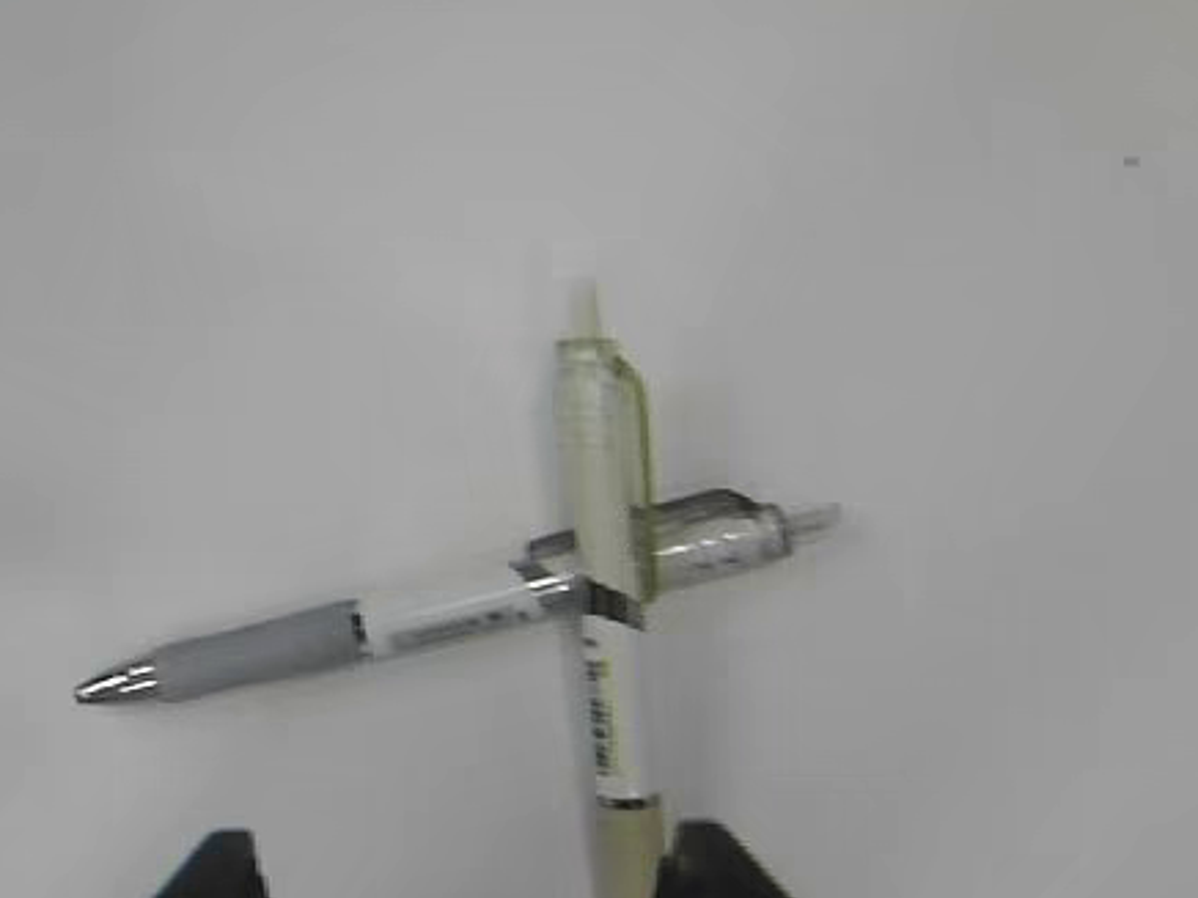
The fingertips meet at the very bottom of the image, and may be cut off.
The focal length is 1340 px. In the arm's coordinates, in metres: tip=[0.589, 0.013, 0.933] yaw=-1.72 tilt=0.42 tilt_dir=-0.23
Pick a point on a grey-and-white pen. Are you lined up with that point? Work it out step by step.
Grey-and-white pen: pixel (713, 536)
Spot straight below the gripper: (418, 703)
Offset right in the picture ≈ 0.057 m
Offset up in the picture ≈ 0.033 m
Picture right, in the arm's axes = (cos(yaw), sin(yaw)) = (cos(-1.72), sin(-1.72)) = (-0.149, -0.989)
Picture up, in the arm's axes = (-sin(yaw), cos(yaw)) = (0.989, -0.149)
Move = offset right * picture right + offset up * picture up = 0.057 * (-0.149, -0.989) + 0.033 * (0.989, -0.149) = (0.024, -0.061) m
New position = tip + move = (0.589, 0.013) + (0.024, -0.061) = (0.613, -0.048) m
Length of the move = sqrt(0.024^2 + (-0.061)^2) = 0.066 m
Lined up (within 0.02 m)? 0.066 >= 0.02, so no
